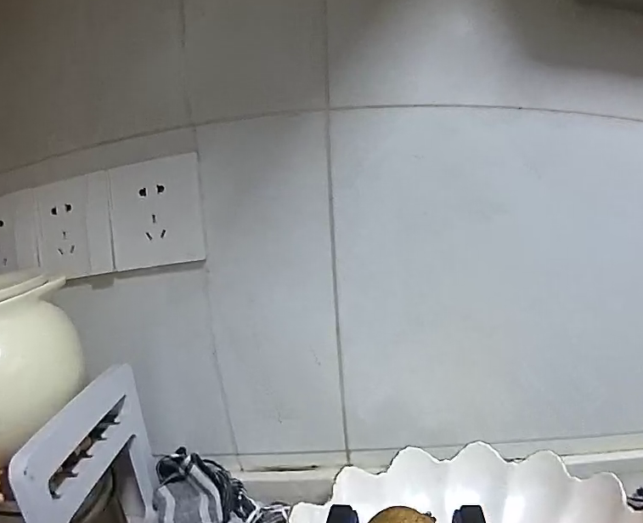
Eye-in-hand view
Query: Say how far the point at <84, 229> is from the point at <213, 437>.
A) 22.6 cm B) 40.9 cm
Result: A) 22.6 cm
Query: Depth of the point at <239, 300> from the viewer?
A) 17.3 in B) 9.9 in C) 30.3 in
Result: A) 17.3 in
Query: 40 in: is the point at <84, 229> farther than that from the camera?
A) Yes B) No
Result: B) No
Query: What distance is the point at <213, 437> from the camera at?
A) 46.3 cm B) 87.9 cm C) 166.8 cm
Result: A) 46.3 cm
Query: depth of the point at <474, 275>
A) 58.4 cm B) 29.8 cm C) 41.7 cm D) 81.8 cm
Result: C) 41.7 cm
